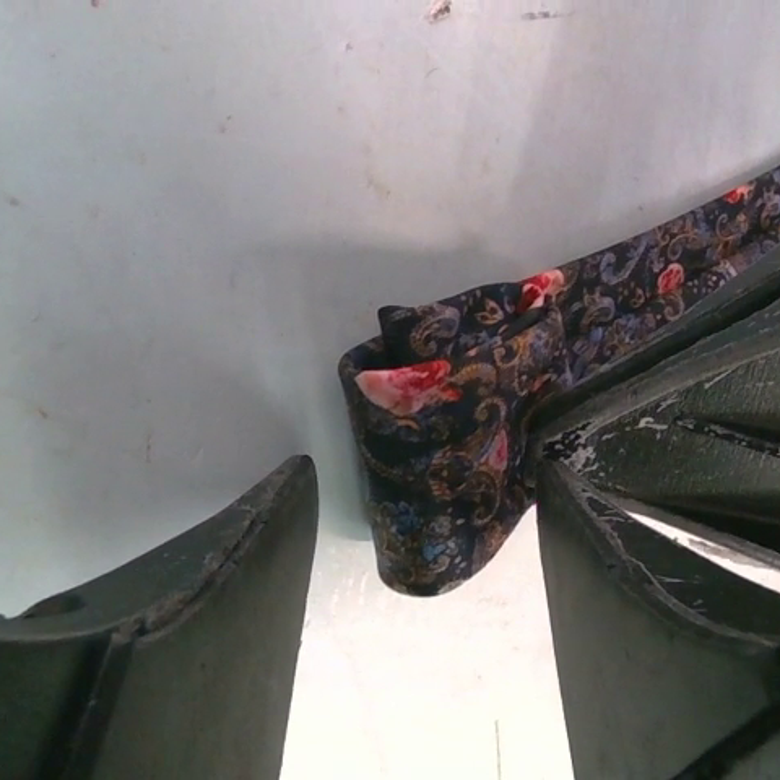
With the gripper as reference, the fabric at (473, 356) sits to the right.
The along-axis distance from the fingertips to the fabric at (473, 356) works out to 0.011m.
